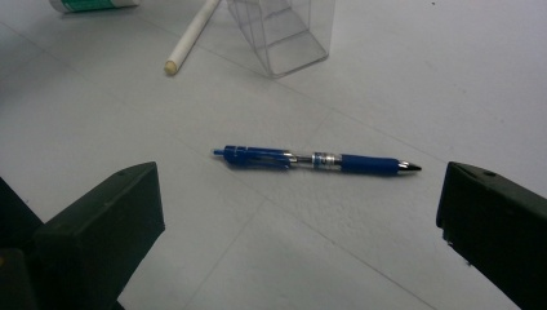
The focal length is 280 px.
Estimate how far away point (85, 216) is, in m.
0.060
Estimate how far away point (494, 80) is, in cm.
23.0
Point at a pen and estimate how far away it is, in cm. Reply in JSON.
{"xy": [241, 156], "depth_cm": 20.8}
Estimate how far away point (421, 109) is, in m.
0.224
